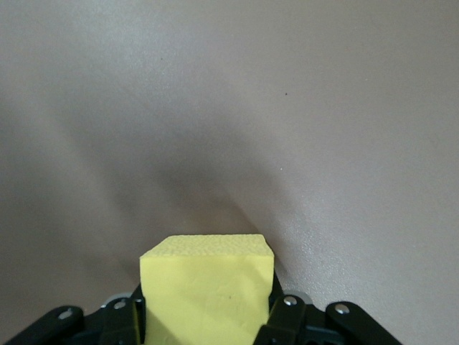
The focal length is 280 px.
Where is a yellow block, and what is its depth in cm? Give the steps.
Position in the image: (206, 283)
Edges: (142, 289), (271, 289)
Apparent span = 271 − 142 = 129 px
True span ≈ 5.7 cm
Depth = focal length × true span ÷ apparent span = 280 × 5.7 ÷ 129 = 12.4 cm
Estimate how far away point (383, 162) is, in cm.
17.9
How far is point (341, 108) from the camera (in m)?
0.183
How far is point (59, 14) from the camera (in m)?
0.201
